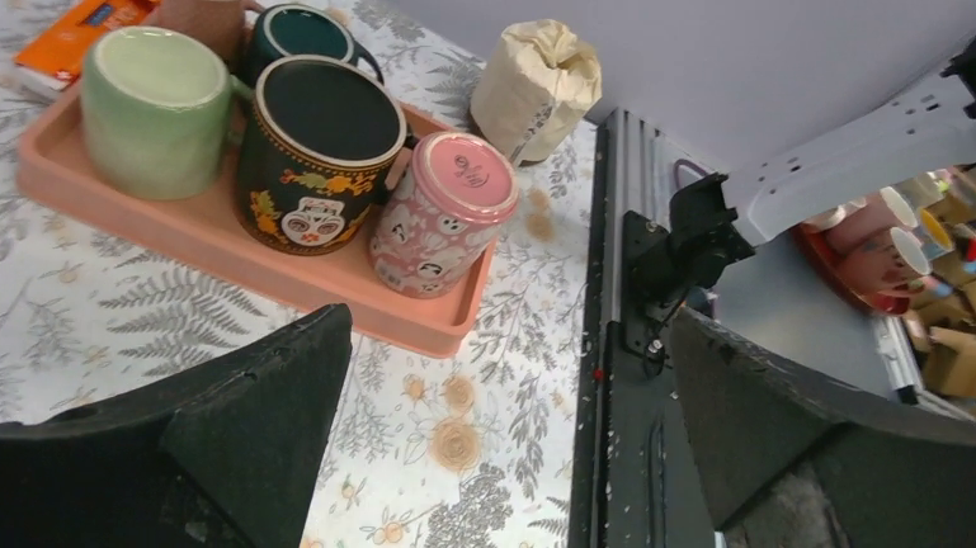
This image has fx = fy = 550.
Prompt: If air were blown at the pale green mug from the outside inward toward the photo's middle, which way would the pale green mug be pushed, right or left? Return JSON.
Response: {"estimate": "right"}

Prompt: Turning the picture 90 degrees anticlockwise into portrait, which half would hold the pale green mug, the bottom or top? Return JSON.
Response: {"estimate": "bottom"}

